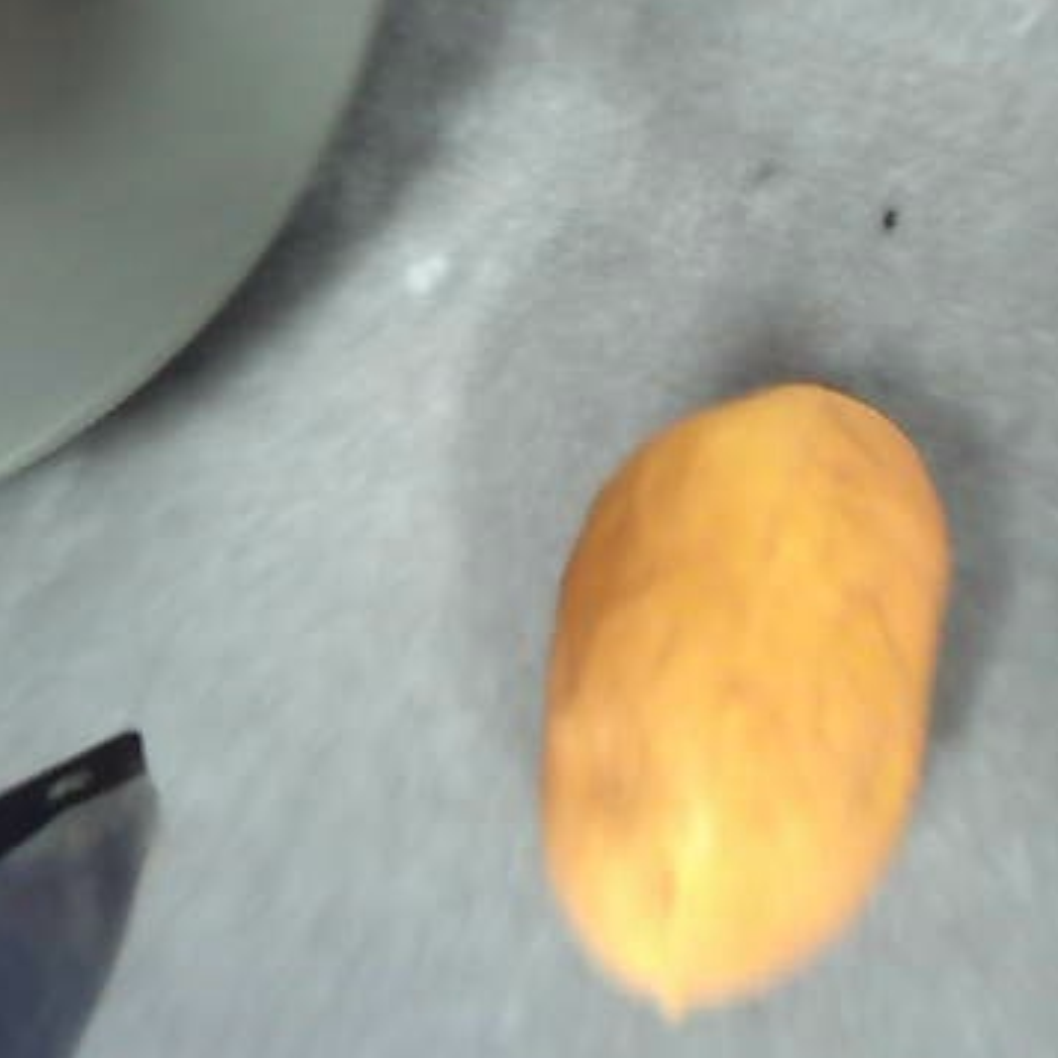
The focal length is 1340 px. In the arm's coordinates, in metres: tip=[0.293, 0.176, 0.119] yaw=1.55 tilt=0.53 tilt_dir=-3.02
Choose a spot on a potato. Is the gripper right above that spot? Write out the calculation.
Potato: pixel (750, 687)
Going straight down, the gripper lands at: (651, 756)
Error right in the picture ≈ 0.013 m
Error up in the picture ≈ 0.009 m
Picture right, in the arm's axes = (cos(yaw), sin(yaw)) = (cos(1.55), sin(1.55)) = (0.021, 1.000)
Picture up, in the arm's axes = (-sin(yaw), cos(yaw)) = (-1.000, 0.021)
Move = error right × picture right + error up × picture up = 0.013 × (0.021, 1.000) + 0.009 × (-1.000, 0.021) = (-0.009, 0.013) m
New position = tip + move = (0.293, 0.176) + (-0.009, 0.013) = (0.284, 0.189) m
Length of the move = √((-0.009)² + 0.013²) = 0.016 m
Lined up (within 0.02 m)? 0.016 < 0.02, so yes
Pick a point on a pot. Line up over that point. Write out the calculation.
Pot: pixel (13, 158)
Going straight down, the gripper lands at: (651, 756)
Error right in the picture ≈ -0.076 m
Error up in the picture ≈ 0.070 m
Picture right, in the arm's axes = (cos(yaw), sin(yaw)) = (cos(1.55), sin(1.55)) = (0.021, 1.000)
Picture up, in the arm's axes = (-sin(yaw), cos(yaw)) = (-1.000, 0.021)
Move = error right × picture right + error up × picture up = -0.076 × (0.021, 1.000) + 0.070 × (-1.000, 0.021) = (-0.072, -0.075) m
New position = tip + move = (0.293, 0.176) + (-0.072, -0.075) = (0.221, 0.101) m
Length of the move = √((-0.072)² + (-0.075)²) = 0.104 m
Lined up to begin with (within 0.02 m)? 0.104 ≥ 0.02, so no
